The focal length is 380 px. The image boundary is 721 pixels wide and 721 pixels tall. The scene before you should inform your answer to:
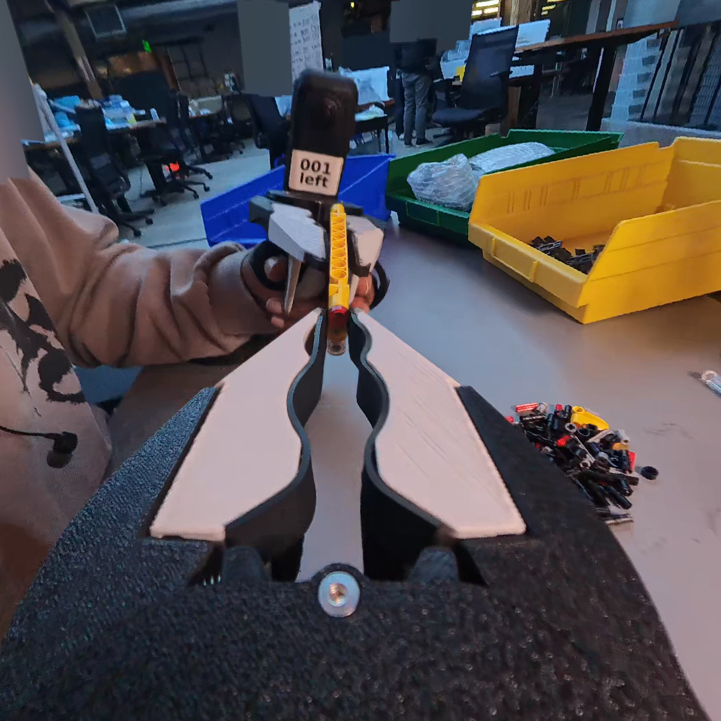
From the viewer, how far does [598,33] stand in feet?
8.16

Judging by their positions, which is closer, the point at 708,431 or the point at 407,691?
the point at 407,691

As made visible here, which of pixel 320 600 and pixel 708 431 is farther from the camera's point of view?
pixel 708 431

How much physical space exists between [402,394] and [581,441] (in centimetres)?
21.9

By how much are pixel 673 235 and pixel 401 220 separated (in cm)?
40.5

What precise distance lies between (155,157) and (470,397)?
198.57 inches

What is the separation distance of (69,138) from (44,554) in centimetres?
358.3

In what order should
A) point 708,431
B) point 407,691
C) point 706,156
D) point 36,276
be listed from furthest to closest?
point 706,156 > point 36,276 > point 708,431 > point 407,691

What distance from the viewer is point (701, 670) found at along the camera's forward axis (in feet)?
0.55

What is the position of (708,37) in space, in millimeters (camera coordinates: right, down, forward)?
(3513, -3291, 3913)

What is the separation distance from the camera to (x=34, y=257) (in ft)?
1.02

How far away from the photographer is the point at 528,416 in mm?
275

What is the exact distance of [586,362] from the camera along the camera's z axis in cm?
32.7

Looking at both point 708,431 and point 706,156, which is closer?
point 708,431

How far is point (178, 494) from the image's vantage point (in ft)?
0.22

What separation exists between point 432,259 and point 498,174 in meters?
0.13

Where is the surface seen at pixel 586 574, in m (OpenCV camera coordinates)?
(0.034, 0.032, 0.061)

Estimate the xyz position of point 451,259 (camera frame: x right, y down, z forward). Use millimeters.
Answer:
(124, -141, 524)

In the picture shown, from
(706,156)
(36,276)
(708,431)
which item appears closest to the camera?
(708,431)

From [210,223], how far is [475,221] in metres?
0.38

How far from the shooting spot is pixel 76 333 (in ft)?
1.16

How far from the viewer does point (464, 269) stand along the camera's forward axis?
0.50 meters

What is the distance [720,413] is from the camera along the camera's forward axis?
0.27 metres
